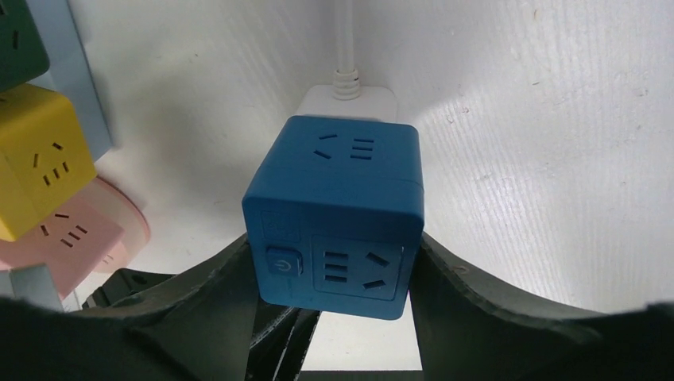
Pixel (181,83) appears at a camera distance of 20 centimeters.
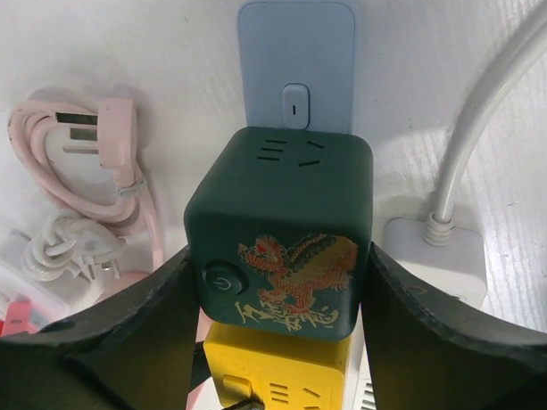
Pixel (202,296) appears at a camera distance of 13 centimeters.
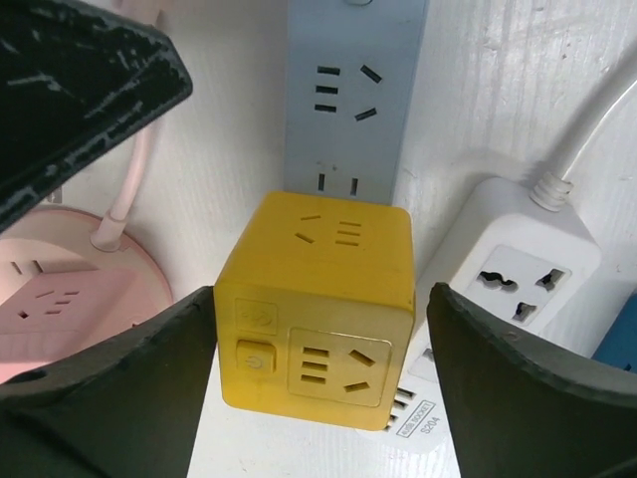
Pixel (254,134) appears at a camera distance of 19 centimeters.
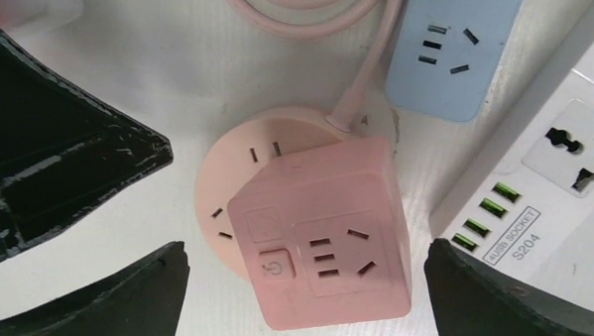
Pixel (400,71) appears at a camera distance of 19 centimeters.
